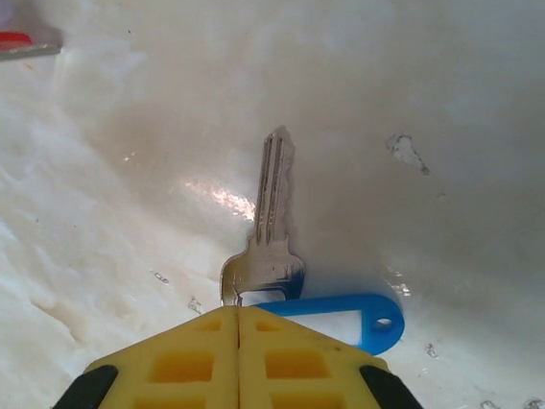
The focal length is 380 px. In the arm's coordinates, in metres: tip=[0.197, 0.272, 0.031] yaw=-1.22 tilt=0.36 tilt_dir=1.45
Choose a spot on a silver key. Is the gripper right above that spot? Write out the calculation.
Silver key: at (267, 267)
Where the gripper would land: (263, 281)
Offset right in the image ~ 0.002 m
Offset up in the image ~ 0.005 m
Image right, in the arm's axes = (cos(yaw), sin(yaw)) = (cos(-1.22), sin(-1.22)) = (0.344, -0.939)
Image up, in the arm's axes = (-sin(yaw), cos(yaw)) = (0.939, 0.344)
Move = offset right * image right + offset up * image up = 0.002 * (0.344, -0.939) + 0.005 * (0.939, 0.344) = (0.005, 0.000) m
Goal = tip + move = (0.197, 0.272) + (0.005, 0.000) = (0.202, 0.272) m
Length of the move = sqrt(0.005**2 + 0.000**2) = 0.005 m
Lined up (within 0.02 m)? 0.005 < 0.02, so yes
